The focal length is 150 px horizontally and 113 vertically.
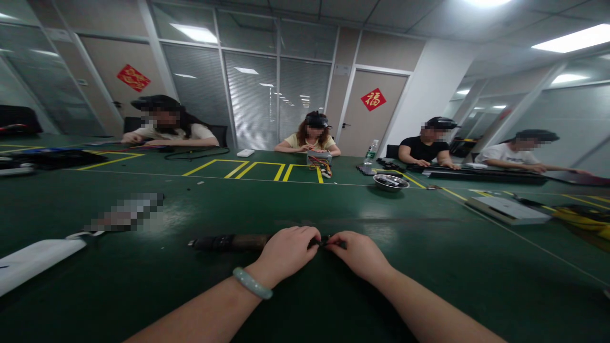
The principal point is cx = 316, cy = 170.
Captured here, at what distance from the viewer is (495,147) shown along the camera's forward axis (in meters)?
1.603

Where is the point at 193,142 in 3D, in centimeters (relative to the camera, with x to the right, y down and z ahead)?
(-92.9, -28.6, 111.5)

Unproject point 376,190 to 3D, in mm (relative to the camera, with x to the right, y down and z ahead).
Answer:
(276, 124, 669)

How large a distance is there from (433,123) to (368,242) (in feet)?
4.752

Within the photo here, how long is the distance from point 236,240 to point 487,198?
37.11 inches

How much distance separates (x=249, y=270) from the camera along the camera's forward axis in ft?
0.750

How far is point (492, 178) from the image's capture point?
975 millimetres

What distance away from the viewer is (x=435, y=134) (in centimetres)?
123.2

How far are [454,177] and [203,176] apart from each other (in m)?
1.425

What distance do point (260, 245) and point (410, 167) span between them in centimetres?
110.8

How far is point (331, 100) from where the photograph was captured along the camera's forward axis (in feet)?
8.253

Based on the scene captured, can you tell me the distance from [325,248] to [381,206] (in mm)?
329

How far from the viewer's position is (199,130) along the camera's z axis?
1.179 meters

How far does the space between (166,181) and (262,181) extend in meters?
0.373

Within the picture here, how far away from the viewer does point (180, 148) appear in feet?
3.271

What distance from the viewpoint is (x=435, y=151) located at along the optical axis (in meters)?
1.394

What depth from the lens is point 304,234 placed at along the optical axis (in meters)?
0.302

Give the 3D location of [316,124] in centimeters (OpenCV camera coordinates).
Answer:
(0.2, -46.0, 110.4)
